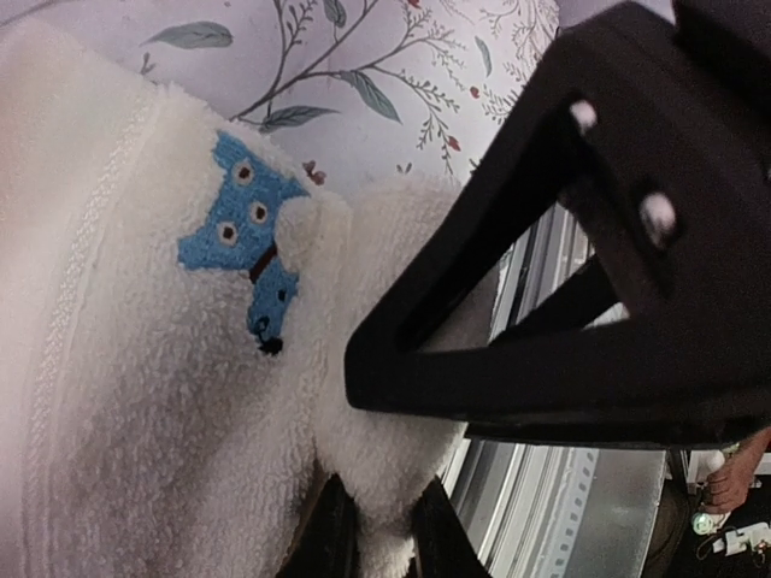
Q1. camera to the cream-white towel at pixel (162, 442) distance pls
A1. Approx. 7.6 centimeters.

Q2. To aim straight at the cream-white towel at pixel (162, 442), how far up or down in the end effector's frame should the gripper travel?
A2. Up 2.3 centimeters.

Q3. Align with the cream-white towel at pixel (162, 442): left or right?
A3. Left.

